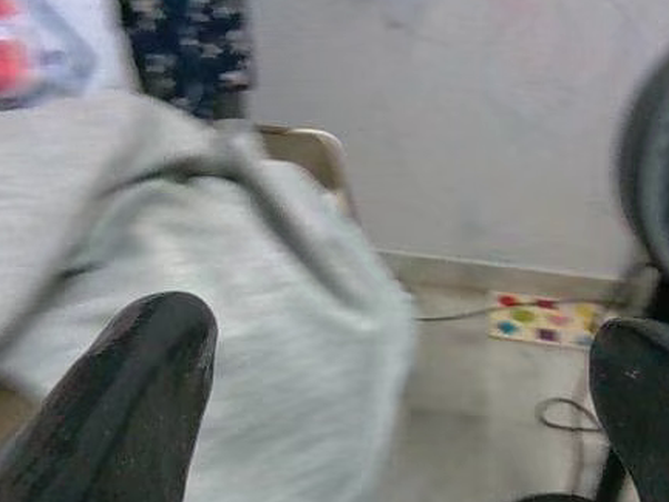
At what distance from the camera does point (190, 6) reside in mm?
970

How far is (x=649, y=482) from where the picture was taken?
82 mm

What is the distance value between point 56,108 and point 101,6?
166mm

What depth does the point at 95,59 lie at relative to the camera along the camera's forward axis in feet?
1.16

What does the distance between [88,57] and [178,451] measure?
311 millimetres

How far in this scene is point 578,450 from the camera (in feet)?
3.51

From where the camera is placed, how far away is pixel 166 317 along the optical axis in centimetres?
8.9

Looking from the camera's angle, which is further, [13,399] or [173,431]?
[13,399]

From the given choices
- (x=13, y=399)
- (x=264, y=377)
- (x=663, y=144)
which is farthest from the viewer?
(x=663, y=144)

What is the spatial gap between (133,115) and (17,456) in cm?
20.9

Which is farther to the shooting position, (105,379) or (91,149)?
(91,149)

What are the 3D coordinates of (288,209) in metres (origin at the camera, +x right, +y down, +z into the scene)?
(-0.019, -0.017, 0.260)

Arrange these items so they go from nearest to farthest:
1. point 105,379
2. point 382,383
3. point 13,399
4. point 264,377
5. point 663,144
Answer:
point 105,379 < point 13,399 < point 264,377 < point 382,383 < point 663,144

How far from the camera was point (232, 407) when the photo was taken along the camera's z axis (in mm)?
199

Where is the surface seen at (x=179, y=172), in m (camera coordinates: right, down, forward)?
(-0.060, -0.030, 0.250)

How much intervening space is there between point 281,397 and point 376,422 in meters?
0.06

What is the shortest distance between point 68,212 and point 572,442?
108.3 centimetres

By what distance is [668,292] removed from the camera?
62.7 cm

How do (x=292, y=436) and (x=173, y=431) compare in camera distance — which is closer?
(x=173, y=431)

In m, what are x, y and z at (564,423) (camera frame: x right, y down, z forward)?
(0.425, 0.320, 1.122)

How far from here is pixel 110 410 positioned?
0.07m

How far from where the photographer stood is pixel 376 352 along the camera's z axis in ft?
0.84

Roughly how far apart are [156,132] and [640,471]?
0.702 feet
